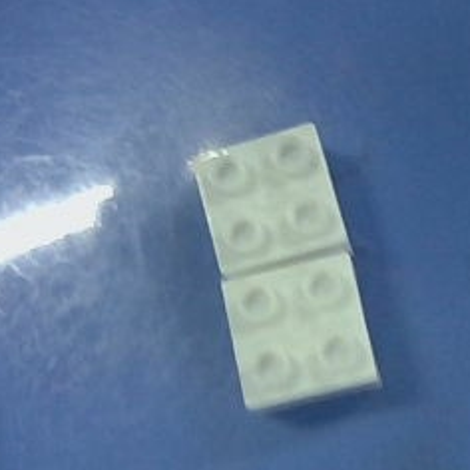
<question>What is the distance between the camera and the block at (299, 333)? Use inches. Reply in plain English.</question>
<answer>The block at (299, 333) sits 8.6 in from the camera.</answer>
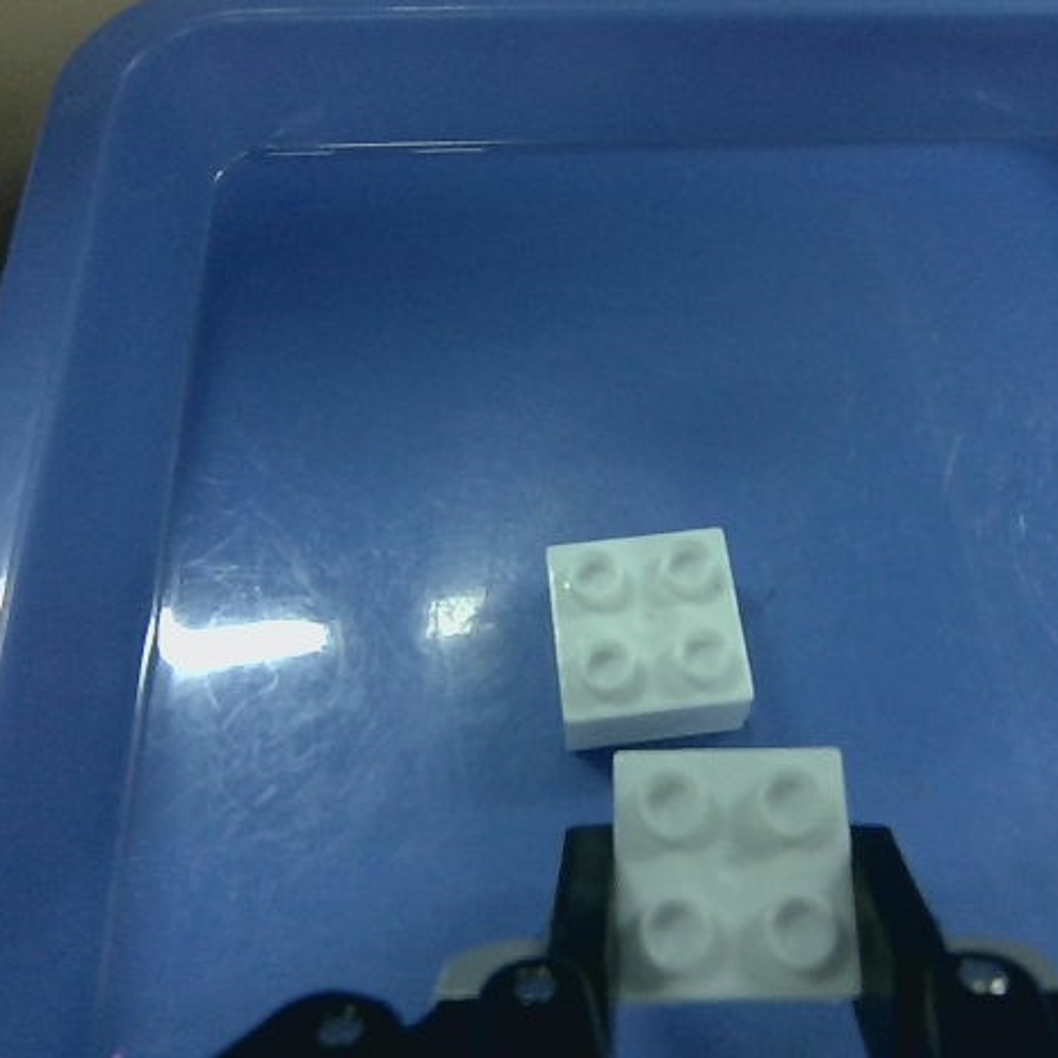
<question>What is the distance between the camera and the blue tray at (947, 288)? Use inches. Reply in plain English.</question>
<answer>The blue tray at (947, 288) sits 9.5 in from the camera.</answer>
